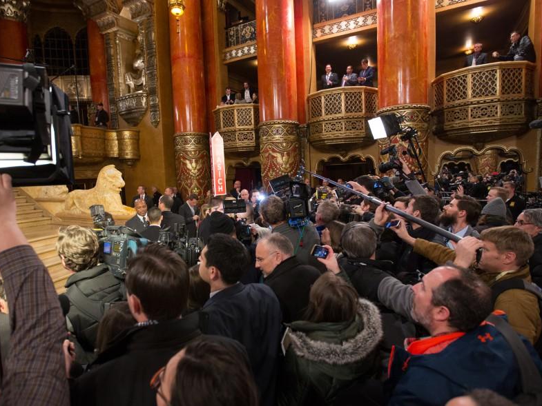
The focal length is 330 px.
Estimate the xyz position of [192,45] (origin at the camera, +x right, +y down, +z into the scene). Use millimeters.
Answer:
(-2500, -4977, 10257)

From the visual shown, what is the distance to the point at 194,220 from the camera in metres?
5.44

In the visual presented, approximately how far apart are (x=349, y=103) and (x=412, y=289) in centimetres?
805

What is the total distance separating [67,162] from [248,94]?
973 cm

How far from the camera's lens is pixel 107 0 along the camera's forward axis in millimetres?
10853

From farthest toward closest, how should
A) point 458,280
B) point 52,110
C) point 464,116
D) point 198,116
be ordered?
point 198,116 → point 464,116 → point 458,280 → point 52,110

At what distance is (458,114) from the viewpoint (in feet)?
25.1

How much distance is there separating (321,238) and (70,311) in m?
2.12

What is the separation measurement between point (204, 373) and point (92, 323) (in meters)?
1.54

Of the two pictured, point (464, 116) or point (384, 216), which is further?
point (464, 116)

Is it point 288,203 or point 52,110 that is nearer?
point 52,110

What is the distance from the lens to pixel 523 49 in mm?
7459

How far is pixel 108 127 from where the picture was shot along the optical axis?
38.5 ft

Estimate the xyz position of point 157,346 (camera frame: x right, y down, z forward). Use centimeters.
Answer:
(-32, 41, 92)

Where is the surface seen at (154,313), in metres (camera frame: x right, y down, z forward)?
(-0.38, 0.36, 1.04)

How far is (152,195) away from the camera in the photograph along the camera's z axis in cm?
1069

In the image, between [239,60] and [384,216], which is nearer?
[384,216]

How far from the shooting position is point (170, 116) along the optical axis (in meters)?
11.3

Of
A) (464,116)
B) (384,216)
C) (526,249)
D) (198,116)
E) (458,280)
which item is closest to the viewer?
(458,280)

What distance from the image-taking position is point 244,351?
38.2 inches

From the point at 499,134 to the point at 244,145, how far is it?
646 cm

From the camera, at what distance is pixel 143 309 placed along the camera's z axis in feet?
3.42

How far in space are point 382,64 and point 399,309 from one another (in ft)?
24.0
